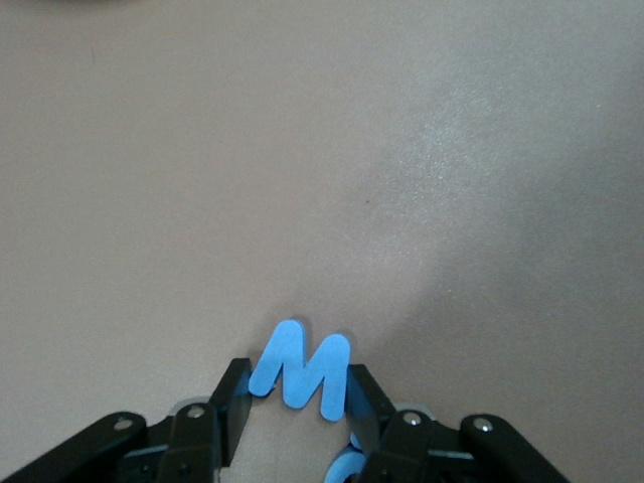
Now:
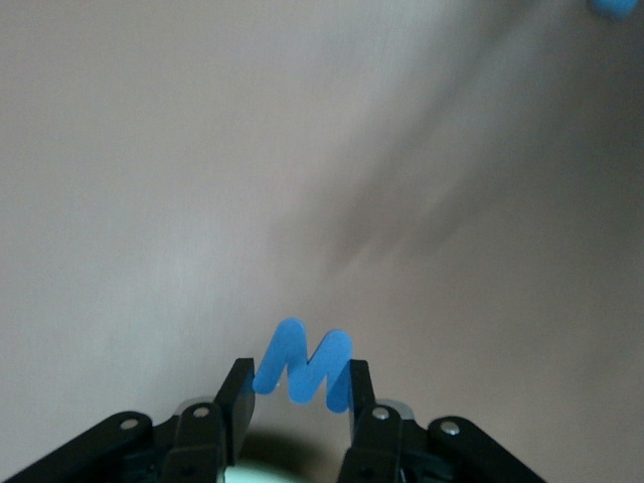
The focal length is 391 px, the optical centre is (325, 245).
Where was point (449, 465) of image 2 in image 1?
on the gripper
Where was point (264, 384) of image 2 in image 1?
moved
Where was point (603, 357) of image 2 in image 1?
out of view
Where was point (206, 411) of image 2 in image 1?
on the gripper
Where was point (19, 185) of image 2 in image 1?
out of view
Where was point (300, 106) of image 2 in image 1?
out of view
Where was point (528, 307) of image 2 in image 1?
out of view
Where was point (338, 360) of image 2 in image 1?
moved
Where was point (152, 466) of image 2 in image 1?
on the gripper
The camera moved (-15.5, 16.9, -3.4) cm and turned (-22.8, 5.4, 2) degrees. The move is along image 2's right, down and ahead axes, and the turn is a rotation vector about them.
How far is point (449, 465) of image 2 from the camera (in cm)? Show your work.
Match in image 1: it moves with the camera, so can't triangulate
Depth ~ 10.1 cm
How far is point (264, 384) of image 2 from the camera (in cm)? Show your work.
Match in image 1: it moved, so can't triangulate
Depth ~ 15.1 cm
